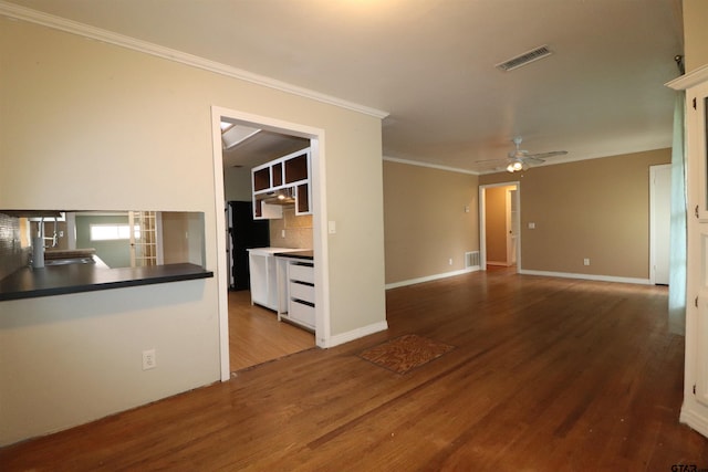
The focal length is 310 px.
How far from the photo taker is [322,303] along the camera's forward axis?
10.1ft

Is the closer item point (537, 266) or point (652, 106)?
point (652, 106)

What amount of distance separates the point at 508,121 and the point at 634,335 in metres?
2.73

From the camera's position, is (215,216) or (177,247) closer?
(215,216)

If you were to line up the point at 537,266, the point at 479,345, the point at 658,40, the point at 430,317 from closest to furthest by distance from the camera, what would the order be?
the point at 658,40
the point at 479,345
the point at 430,317
the point at 537,266

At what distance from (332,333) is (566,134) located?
14.5ft

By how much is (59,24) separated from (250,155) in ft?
11.1

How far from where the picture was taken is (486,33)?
2.09 metres

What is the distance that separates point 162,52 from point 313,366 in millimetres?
2634

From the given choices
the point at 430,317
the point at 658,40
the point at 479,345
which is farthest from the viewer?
the point at 430,317

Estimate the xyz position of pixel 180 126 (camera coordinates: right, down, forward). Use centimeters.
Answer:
(-125, -79, 228)

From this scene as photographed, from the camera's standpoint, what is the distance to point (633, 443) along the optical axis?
1.67 metres

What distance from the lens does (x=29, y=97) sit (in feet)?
5.90

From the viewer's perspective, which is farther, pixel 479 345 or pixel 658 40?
pixel 479 345

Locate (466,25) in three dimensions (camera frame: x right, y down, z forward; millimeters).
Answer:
(715, -1339, 2006)

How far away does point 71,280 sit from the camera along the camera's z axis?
2.05 m

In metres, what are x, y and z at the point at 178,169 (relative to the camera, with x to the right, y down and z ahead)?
(-1.26, -0.48, 2.27)

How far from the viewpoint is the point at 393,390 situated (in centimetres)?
227

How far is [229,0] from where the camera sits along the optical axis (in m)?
1.73

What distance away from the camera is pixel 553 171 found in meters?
6.59

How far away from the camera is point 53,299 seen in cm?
186

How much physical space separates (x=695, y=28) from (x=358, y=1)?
1787 mm

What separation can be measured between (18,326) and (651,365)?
14.5 ft
